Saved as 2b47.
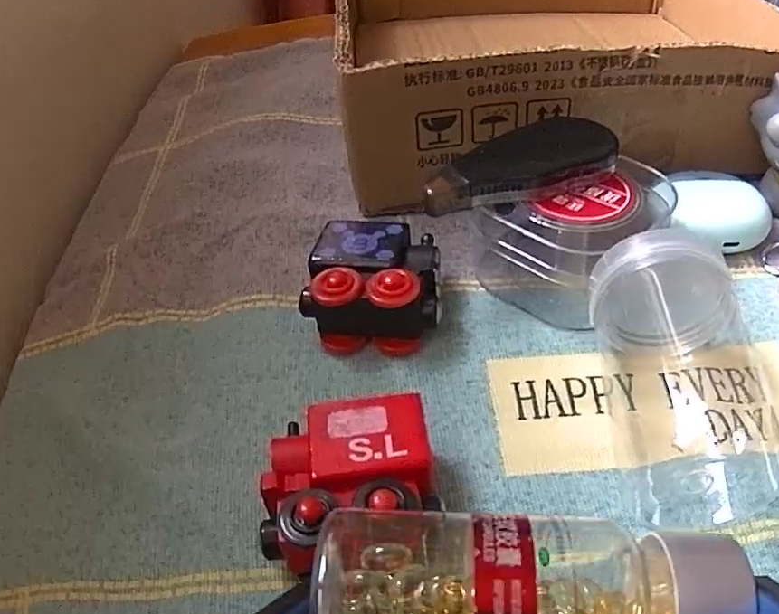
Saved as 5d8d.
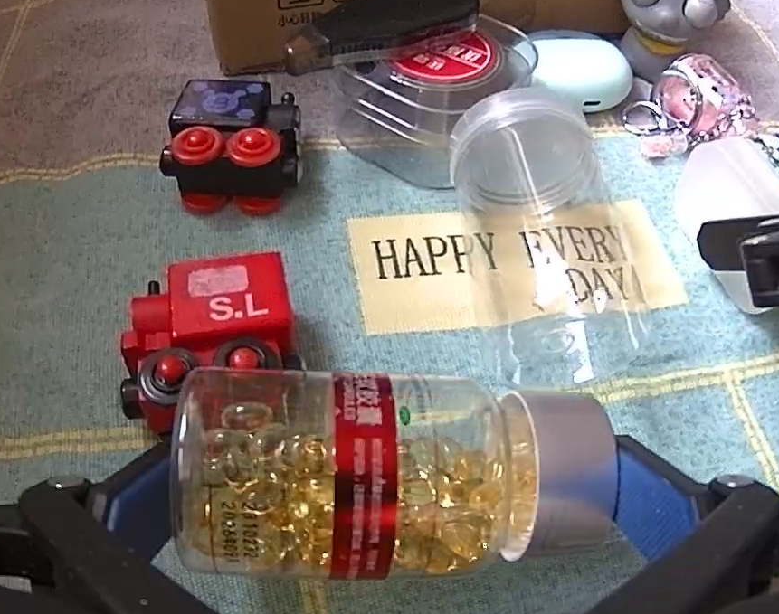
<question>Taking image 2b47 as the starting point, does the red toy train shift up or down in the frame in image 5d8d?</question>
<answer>up</answer>
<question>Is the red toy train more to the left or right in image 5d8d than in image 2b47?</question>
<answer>left</answer>
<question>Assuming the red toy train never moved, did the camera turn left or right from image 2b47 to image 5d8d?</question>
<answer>right</answer>
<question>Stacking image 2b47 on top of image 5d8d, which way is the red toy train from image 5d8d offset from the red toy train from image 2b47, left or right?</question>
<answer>left</answer>
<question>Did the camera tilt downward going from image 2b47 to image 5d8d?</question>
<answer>yes</answer>
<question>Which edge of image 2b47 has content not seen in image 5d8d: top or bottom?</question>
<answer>top</answer>
